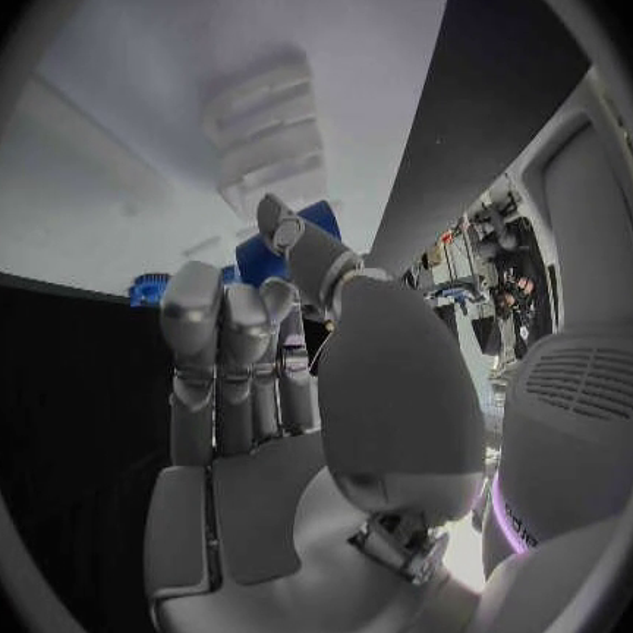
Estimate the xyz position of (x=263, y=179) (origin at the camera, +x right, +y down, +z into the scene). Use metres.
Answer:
(-0.038, -0.080, 0.127)

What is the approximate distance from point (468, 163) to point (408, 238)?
164mm

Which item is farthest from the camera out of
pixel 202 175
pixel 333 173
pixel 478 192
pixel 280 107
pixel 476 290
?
pixel 476 290

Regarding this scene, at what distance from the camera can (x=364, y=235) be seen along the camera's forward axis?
10.12 inches

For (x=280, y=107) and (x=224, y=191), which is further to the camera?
(x=224, y=191)

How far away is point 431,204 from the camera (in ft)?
0.680

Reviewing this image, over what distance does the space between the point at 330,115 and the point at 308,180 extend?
0.170ft

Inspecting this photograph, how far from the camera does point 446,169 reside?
0.485ft

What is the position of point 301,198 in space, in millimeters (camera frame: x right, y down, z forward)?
(-13, -81, 158)

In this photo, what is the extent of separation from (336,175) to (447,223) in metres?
0.231

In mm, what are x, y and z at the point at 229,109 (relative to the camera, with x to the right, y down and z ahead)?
(-42, -80, 69)

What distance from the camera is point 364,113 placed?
0.092 metres

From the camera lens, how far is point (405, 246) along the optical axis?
33.7 cm

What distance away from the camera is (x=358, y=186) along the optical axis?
15.9cm

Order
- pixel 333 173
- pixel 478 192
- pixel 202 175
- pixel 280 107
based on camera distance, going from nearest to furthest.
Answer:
pixel 280 107, pixel 202 175, pixel 333 173, pixel 478 192

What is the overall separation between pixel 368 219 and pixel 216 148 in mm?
174

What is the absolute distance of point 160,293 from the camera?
8.63 inches

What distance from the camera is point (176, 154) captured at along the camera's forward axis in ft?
0.277

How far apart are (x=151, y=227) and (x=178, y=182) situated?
0.187 feet

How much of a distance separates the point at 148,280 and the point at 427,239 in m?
0.440

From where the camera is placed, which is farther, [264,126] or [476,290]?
[476,290]

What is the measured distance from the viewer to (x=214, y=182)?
0.381ft

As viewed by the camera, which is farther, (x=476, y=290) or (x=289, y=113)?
(x=476, y=290)
